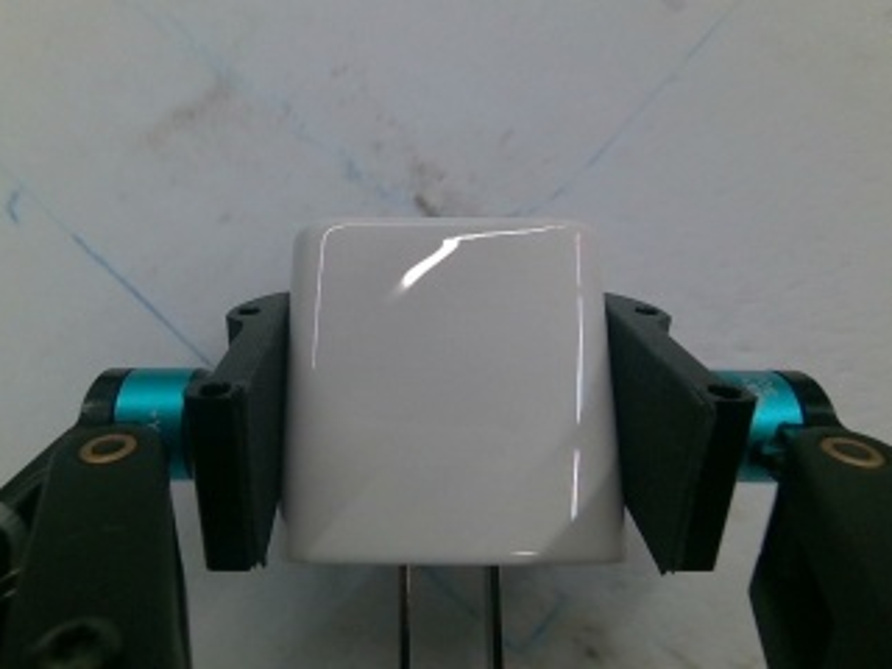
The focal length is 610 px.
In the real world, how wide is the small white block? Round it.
around 5 cm

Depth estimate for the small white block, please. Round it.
around 9 cm

